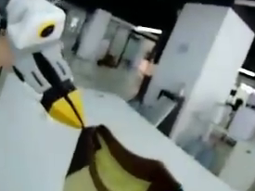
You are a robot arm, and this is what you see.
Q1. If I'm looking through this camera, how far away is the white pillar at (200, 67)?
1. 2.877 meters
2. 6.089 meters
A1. 1.

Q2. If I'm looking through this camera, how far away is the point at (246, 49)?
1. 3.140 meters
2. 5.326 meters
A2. 1.

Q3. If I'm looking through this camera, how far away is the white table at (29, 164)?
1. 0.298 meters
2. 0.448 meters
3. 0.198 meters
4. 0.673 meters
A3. 4.

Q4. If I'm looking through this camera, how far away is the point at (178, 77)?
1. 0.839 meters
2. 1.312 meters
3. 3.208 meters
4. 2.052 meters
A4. 3.

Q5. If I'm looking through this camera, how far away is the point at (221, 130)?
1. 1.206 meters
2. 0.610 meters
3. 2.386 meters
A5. 3.

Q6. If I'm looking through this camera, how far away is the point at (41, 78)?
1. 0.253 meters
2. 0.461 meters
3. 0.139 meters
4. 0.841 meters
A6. 1.

